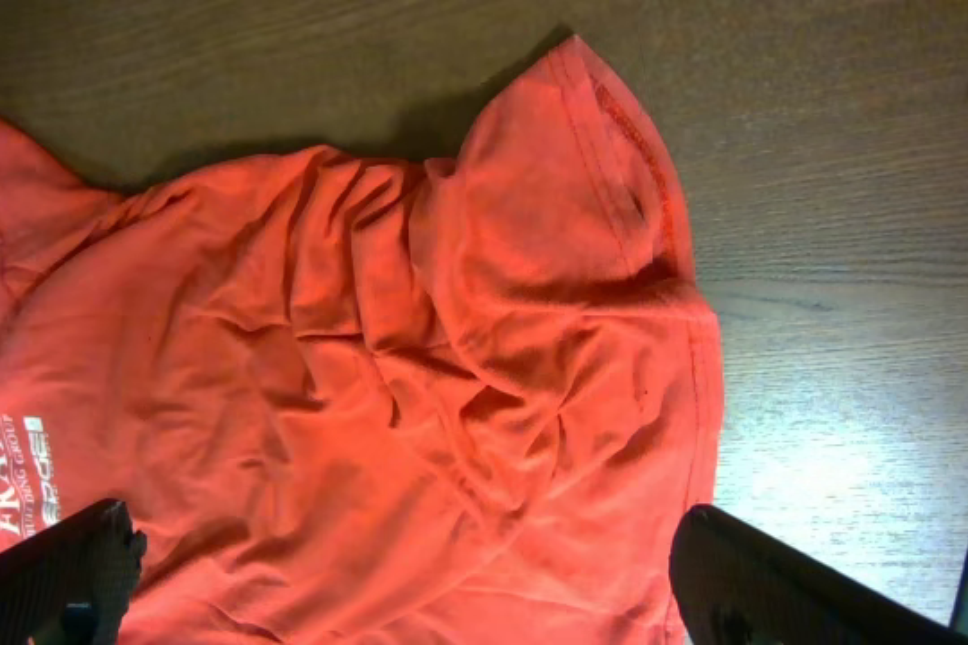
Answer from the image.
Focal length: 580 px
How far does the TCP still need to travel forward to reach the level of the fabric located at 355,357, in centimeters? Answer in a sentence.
In the gripper's forward direction, the gap from the tips to the fabric located at 355,357 measures 20.6 cm.
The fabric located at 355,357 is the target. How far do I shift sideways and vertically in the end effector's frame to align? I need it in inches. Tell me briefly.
Go 1.1 in left and 3.1 in down.
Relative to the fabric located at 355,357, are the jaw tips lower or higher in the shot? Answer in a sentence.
In the shot, the jaw tips appear lower than the fabric located at 355,357.
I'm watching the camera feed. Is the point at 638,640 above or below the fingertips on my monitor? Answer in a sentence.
In the frame, the point at 638,640 is below the fingertips.
